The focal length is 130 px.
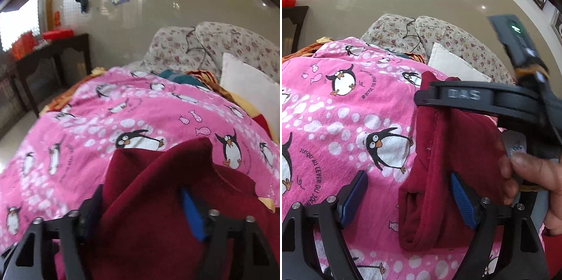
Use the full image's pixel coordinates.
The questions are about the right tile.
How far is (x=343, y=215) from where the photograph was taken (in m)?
0.058

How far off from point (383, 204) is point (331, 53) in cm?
34.5

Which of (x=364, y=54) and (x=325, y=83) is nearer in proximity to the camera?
(x=325, y=83)

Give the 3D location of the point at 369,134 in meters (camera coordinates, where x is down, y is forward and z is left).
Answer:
(-0.005, 0.130, 0.054)

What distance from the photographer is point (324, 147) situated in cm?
9.6

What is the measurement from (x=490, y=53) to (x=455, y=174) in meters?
0.963

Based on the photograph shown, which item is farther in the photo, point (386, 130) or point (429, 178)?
point (386, 130)

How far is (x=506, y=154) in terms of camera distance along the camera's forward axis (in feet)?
0.363

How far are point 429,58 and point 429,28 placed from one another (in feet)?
0.733

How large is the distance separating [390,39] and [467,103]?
748 mm

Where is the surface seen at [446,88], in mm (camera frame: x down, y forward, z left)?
(-39, 95, -20)

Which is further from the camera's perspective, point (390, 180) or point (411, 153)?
point (411, 153)

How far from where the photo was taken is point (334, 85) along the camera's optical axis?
132 mm

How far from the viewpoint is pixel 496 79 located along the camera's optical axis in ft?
2.485

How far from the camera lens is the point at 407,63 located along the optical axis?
23.2 cm

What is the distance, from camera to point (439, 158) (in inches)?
4.28

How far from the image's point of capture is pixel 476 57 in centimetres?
68.0
